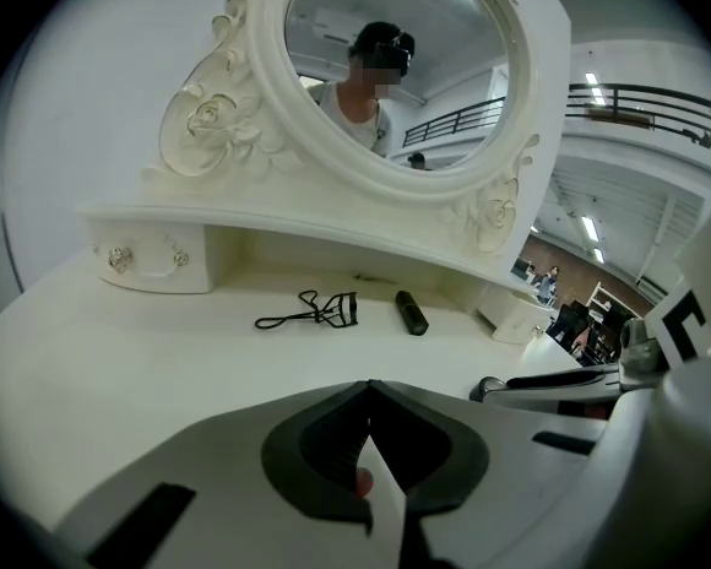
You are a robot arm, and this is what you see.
depth order the spot at column 451, row 271 vs the spot at column 247, row 158 - farther: the spot at column 451, row 271
the spot at column 239, row 177 vs the spot at column 455, row 316 farther: the spot at column 455, row 316
farther from lens, the spot at column 326, row 167 or the spot at column 361, row 222: the spot at column 361, row 222
distance camera to the spot at column 264, row 129: 0.19 m
dist the spot at column 264, row 129 to the spot at column 326, row 167: 0.10 m
